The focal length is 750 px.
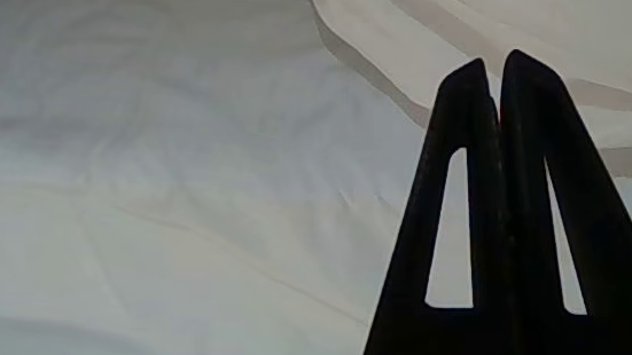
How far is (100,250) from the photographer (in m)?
0.533

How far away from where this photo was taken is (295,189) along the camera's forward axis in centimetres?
45.7

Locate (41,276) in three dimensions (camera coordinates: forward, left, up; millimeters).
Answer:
(576, 191, -69)

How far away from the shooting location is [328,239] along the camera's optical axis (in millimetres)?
468

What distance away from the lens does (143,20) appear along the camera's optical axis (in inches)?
20.48

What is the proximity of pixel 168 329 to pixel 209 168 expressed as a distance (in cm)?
16.4

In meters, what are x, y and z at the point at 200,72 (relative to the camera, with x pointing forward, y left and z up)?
(0.486, 0.070, 0.067)

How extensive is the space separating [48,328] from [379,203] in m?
0.317

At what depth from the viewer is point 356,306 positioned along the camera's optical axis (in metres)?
0.500

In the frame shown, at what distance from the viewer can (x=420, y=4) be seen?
1.194 feet

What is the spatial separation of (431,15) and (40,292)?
0.378 meters

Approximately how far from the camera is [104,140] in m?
0.484

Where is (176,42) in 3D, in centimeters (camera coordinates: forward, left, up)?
(50.1, 8.8, 8.9)

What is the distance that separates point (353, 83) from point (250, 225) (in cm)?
10.8

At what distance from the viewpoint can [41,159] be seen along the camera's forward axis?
494 millimetres

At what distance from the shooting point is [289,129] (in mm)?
462
